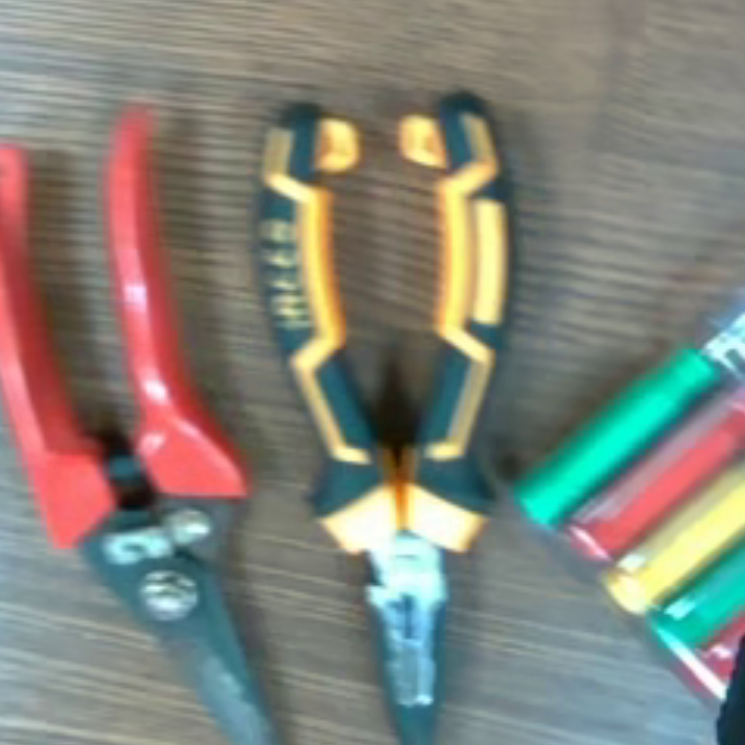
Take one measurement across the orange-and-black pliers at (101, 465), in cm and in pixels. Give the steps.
True size ≈ 4.8 cm
Edge pixels: (29, 486), (221, 433)
Size in the image = √((221 − 29)² + (486 − 433)²) = 199 px
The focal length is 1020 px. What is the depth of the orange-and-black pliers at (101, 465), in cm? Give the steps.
Distance from the camera = focal length × true size / size in the image = 1020 × 4.8 / 199 = 24.6 cm
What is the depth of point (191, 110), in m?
0.242
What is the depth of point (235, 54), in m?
0.239
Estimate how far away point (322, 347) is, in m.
0.226
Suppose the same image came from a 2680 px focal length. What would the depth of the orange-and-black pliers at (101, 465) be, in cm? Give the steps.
Distance from the camera = focal length × true size / size in the image = 2680 × 4.8 / 199 = 64.6 cm
